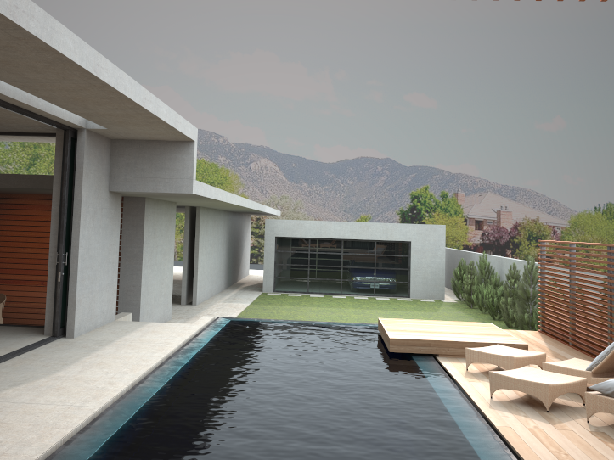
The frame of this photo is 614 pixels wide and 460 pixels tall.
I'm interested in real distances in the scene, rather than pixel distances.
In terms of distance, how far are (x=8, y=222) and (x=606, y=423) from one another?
1283cm

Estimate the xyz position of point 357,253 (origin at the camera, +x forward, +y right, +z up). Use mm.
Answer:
(28815, 1915, -863)

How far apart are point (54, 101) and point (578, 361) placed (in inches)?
286

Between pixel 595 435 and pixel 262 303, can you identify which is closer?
pixel 595 435

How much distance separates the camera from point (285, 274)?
28.9 metres

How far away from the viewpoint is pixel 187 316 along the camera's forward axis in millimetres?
19766

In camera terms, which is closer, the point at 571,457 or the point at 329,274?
the point at 571,457

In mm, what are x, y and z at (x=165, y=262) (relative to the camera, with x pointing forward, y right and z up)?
(18054, -3418, -782)

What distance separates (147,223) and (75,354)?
6.05m

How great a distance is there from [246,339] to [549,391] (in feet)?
17.8

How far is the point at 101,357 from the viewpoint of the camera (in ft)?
33.2

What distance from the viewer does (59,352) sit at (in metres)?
10.4

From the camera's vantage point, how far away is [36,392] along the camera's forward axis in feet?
26.2

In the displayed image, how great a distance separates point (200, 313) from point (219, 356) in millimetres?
10228

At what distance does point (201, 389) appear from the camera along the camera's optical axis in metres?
8.50

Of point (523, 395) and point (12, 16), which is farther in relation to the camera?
point (523, 395)

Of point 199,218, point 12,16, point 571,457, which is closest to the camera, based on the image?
point 12,16

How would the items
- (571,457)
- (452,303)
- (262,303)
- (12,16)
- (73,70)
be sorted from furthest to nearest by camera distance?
(452,303), (262,303), (73,70), (571,457), (12,16)

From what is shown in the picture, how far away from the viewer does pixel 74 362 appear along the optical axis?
31.8 feet

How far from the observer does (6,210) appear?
53.1ft

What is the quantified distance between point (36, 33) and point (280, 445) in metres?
3.95

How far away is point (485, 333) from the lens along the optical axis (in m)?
12.4

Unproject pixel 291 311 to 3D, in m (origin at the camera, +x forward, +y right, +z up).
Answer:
(22.50, -0.47, -2.38)
